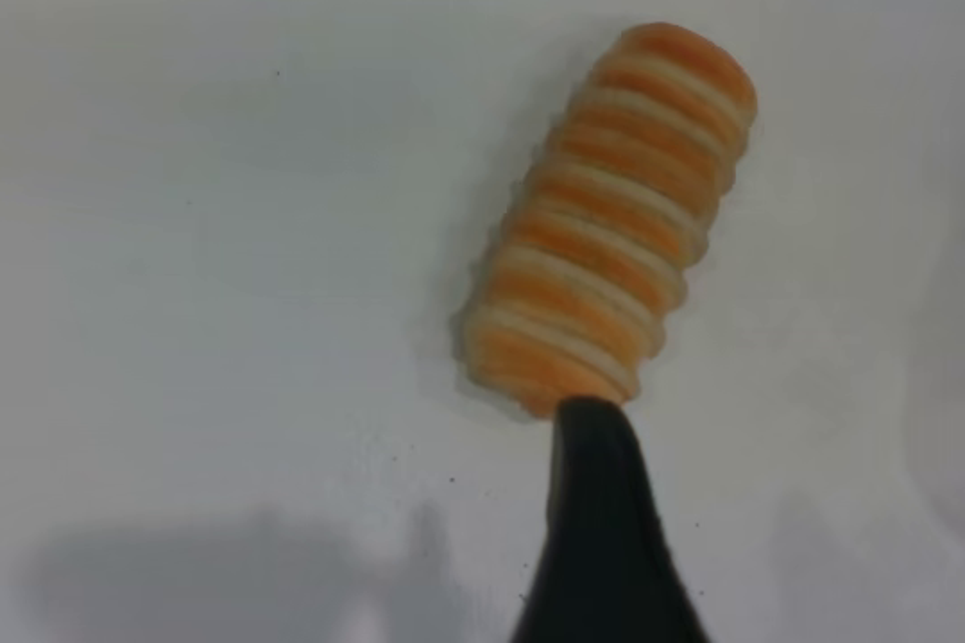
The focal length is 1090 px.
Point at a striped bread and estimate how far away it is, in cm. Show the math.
Position in the image: (609, 222)
Endpoints: (525, 406), (702, 38)
Span in pixels = √((702 - 525)² + (406 - 38)²) = 408 px
Actual span ≈ 11.8 cm
Depth = focal length · actual span / span in pixels = 1090 · 11.8 / 408 = 31.5 cm
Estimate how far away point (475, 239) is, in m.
0.357
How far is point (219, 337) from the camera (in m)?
0.335
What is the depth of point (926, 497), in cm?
33.5
